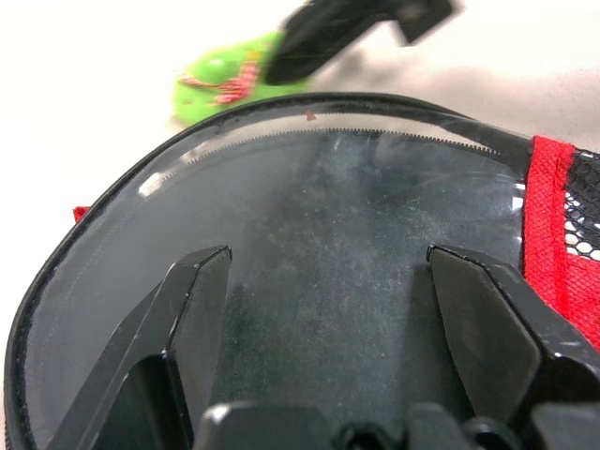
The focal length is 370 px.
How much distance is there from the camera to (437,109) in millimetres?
146

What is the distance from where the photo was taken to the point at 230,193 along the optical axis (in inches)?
5.63

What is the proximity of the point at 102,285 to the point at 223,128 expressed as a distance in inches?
3.11

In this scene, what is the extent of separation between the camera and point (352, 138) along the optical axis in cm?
14.7

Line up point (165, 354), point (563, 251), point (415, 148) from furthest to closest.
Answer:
point (415, 148) > point (563, 251) > point (165, 354)

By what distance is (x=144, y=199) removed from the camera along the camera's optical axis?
0.151 metres

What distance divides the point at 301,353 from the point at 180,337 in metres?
0.046

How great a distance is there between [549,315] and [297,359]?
0.060 m

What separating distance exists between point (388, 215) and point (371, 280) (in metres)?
0.025

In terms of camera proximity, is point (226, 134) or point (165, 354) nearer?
point (165, 354)

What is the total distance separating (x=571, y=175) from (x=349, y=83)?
0.133 metres

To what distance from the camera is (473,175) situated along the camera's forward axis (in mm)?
125

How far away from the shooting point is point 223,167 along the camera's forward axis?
0.151 m

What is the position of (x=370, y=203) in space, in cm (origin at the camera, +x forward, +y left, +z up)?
(12.7, -2.4, 0.8)

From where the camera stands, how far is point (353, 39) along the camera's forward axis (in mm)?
160

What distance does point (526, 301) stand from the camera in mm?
67

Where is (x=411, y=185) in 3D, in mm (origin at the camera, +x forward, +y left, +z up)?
(128, -39, 15)

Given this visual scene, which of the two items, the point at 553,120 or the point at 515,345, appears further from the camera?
the point at 553,120

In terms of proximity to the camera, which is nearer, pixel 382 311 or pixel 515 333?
pixel 515 333

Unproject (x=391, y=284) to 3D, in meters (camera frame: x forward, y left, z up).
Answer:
(0.110, -0.027, -0.017)

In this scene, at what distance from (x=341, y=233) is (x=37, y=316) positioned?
0.351ft

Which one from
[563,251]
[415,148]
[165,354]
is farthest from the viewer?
[415,148]

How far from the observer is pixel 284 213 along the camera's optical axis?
132 mm
